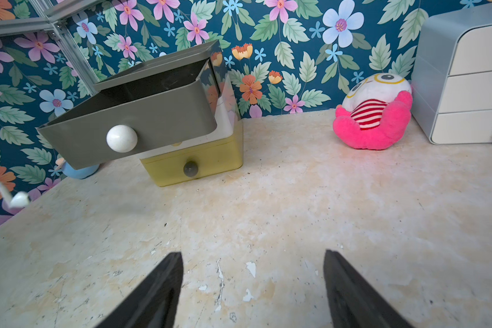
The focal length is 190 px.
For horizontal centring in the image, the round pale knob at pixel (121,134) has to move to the right.
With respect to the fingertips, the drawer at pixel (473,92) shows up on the right side of the frame.
